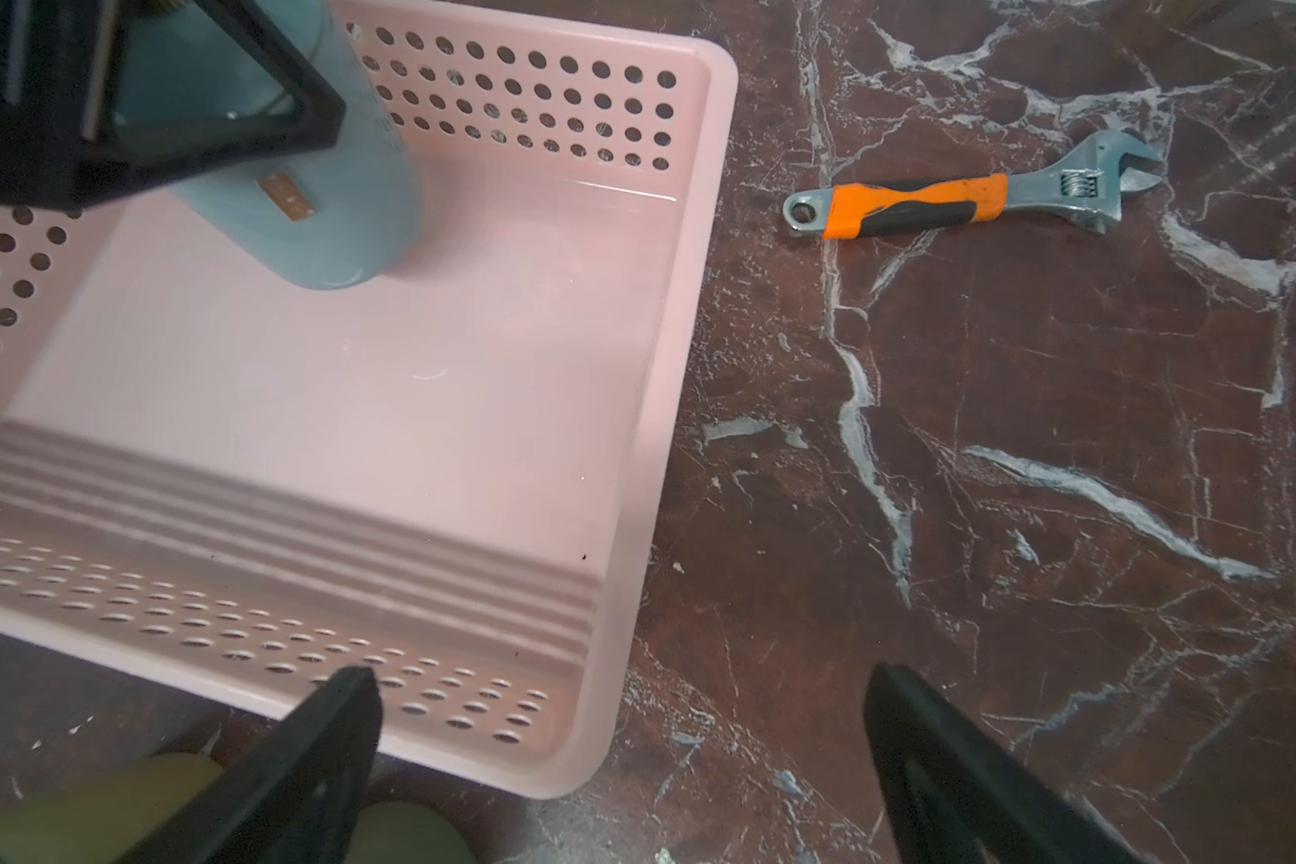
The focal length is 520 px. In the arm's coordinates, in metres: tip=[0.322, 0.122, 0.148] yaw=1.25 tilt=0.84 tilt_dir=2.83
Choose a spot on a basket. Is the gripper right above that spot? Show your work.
Basket: at (691, 264)
Going straight down, the gripper lands at: (623, 666)
Gap right in the image ≈ 0.023 m
Gap up in the image ≈ 0.120 m
Image right, in the arm's axes = (cos(yaw), sin(yaw)) = (cos(1.25), sin(1.25)) = (0.315, 0.949)
Image up, in the arm's axes = (-sin(yaw), cos(yaw)) = (-0.949, 0.315)
Move = gap right · image right + gap up · image up = 0.023 · (0.315, 0.949) + 0.120 · (-0.949, 0.315) = (-0.107, 0.060) m
Target = tip + move = (0.322, 0.122) + (-0.107, 0.060) = (0.215, 0.182) m
Length of the move = √((-0.107)² + 0.060²) = 0.123 m
Lined up (within 0.02 m)? 0.123 ≥ 0.02, so no
